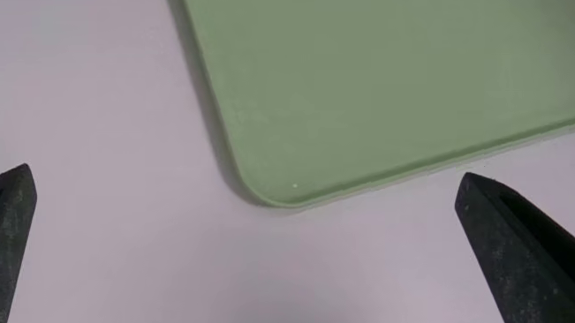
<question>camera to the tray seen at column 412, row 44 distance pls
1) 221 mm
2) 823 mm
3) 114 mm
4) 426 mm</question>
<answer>4)</answer>
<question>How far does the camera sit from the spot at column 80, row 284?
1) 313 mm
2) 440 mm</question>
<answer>1)</answer>
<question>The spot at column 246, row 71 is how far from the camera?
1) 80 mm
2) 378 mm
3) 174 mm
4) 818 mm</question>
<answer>2)</answer>
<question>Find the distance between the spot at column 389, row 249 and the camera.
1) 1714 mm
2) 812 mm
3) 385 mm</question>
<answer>3)</answer>
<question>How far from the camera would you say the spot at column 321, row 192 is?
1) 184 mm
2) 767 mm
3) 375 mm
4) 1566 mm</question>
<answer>3)</answer>
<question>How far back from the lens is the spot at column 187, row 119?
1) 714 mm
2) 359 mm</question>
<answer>2)</answer>
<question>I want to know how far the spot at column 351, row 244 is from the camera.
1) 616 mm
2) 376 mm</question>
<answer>2)</answer>
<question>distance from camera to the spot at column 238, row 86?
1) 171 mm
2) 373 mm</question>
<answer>2)</answer>
